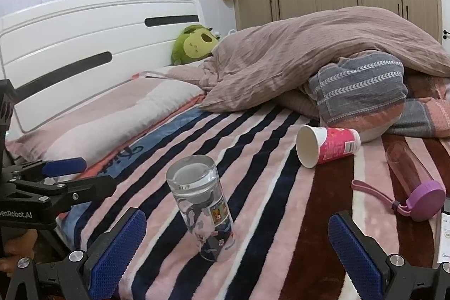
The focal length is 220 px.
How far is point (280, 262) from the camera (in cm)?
25.2
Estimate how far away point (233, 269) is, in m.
0.256
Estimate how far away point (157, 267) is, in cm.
26.7
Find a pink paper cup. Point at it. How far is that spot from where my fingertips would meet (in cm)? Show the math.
Where the fingertips would meet: pixel (236, 208), depth ≈ 12.9 cm
Pink paper cup: pixel (328, 145), depth ≈ 37.8 cm
Forward = object depth − fingertip depth = 37.8 − 12.9 = 24.9 cm
Right of the fingertips ≈ 17.1 cm
Down from the fingertips ≈ -4.2 cm
Total distance = √(forward² + right² + down²) = √(24.9² + 17.1² + (-4.2)²) = 30.5 cm
